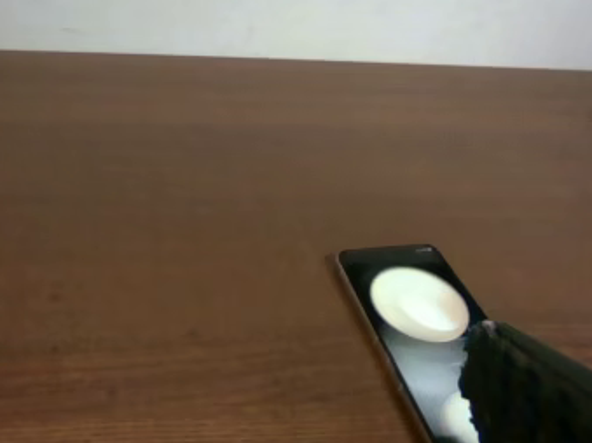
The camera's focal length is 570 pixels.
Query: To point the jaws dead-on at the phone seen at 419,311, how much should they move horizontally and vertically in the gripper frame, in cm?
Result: 11.9 to the right, 15.7 down
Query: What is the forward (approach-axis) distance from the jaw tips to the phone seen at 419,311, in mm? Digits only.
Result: 182
